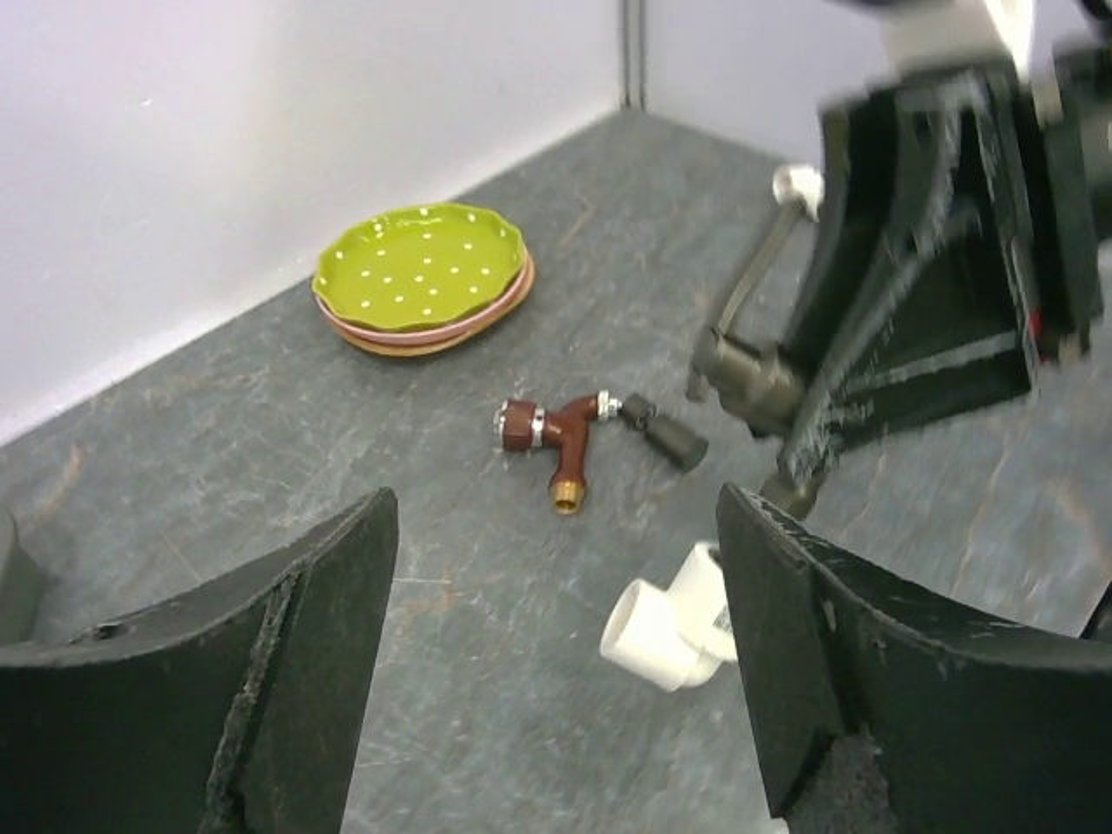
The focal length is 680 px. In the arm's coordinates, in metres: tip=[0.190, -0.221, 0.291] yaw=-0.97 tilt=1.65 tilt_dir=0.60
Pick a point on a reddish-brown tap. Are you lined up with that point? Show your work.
Reddish-brown tap: pixel (523, 424)
Going straight down, the gripper lands at: (607, 829)
Gap right in the picture ≈ -0.049 m
Gap up in the picture ≈ 0.257 m
Picture right, in the arm's axes = (cos(yaw), sin(yaw)) = (cos(-0.97), sin(-0.97)) = (0.565, -0.825)
Picture up, in the arm's axes = (-sin(yaw), cos(yaw)) = (0.825, 0.565)
Move = gap right * picture right + gap up * picture up = -0.049 * (0.565, -0.825) + 0.257 * (0.825, 0.565) = (0.184, 0.186) m
Target = tip + move = (0.190, -0.221) + (0.184, 0.186) = (0.374, -0.035) m
Distance to move = sqrt(0.184^2 + 0.186^2) = 0.262 m
Lined up (within 0.02 m)? 0.262 >= 0.02, so no
